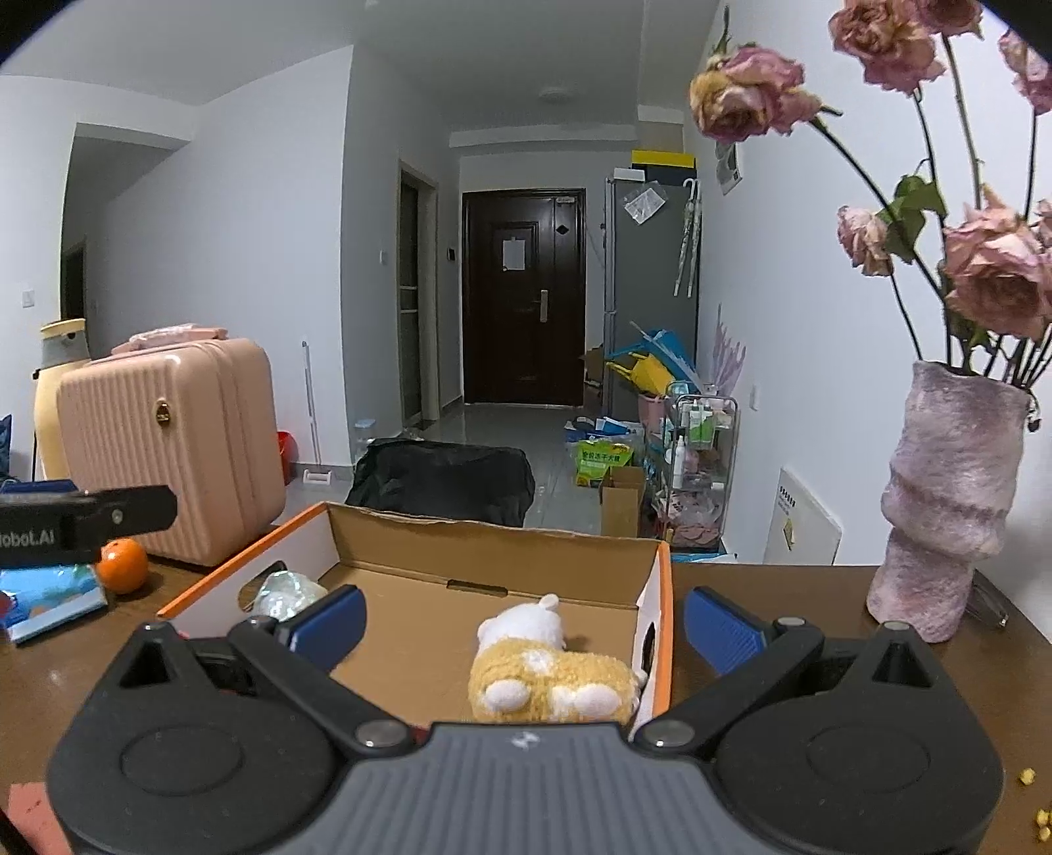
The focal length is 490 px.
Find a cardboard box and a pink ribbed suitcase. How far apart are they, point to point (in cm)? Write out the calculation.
Cardboard box: at (622, 491), depth ≈ 203.6 cm
Pink ribbed suitcase: at (184, 417), depth ≈ 37.6 cm
Gap across the image ≈ 73.3 cm
Depth gap = 203.6 − 37.6 = 166.0 cm
Distance = √(gap across the image² + depth gap²) = √(73.3² + 166.0²) = 181.5 cm
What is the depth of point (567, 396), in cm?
478.3
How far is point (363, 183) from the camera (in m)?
2.464
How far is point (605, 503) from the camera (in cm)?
207.1
